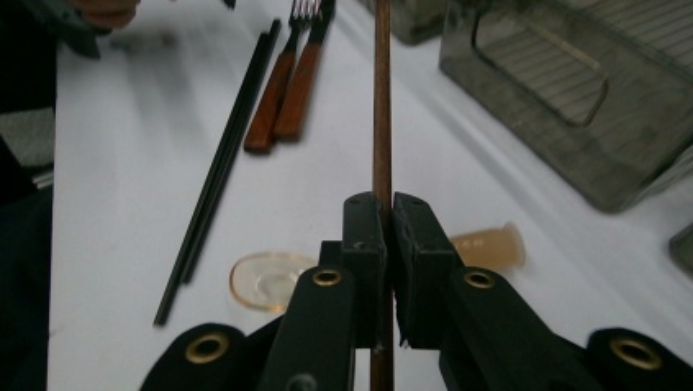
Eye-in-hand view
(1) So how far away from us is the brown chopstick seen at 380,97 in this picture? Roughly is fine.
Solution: 104 mm.
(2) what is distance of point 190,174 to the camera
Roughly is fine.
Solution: 216 mm.
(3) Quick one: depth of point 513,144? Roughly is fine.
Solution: 206 mm.
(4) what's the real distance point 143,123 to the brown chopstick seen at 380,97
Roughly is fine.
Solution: 211 mm.
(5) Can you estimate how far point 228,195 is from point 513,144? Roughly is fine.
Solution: 167 mm.
